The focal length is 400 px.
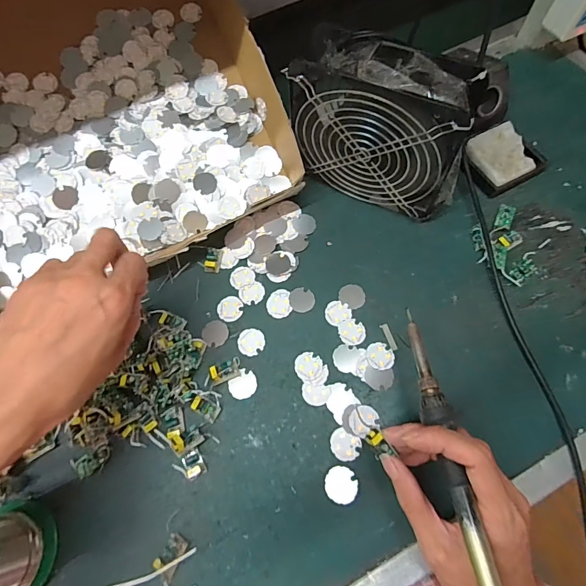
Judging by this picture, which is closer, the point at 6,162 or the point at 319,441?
the point at 319,441

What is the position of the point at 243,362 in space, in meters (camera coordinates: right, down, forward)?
(-0.045, 0.060, 0.374)

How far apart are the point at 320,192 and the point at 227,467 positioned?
27.6 centimetres

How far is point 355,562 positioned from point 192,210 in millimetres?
327

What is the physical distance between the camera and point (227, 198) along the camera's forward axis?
412 millimetres

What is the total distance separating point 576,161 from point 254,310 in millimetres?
372

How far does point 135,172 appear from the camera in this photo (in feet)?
1.315

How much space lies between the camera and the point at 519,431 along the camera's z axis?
0.345 meters

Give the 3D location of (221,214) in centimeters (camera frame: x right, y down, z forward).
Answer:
(-7.5, -8.4, 40.9)

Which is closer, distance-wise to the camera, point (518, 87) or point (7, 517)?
point (7, 517)

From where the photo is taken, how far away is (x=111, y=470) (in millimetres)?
346

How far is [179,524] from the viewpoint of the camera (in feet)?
1.091

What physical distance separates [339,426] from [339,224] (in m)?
0.192

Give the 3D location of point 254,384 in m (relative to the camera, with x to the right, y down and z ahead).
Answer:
(-0.035, 0.078, 0.367)

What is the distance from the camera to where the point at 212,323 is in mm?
388

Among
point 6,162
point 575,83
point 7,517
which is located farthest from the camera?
point 575,83

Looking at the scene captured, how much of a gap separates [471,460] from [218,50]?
17.86 inches

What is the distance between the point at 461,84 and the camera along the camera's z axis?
0.299 meters

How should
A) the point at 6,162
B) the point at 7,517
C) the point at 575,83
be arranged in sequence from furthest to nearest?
the point at 575,83 > the point at 6,162 > the point at 7,517

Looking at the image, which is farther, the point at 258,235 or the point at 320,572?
the point at 258,235

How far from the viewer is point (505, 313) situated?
1.227 ft

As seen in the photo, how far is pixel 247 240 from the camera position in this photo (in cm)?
41.0
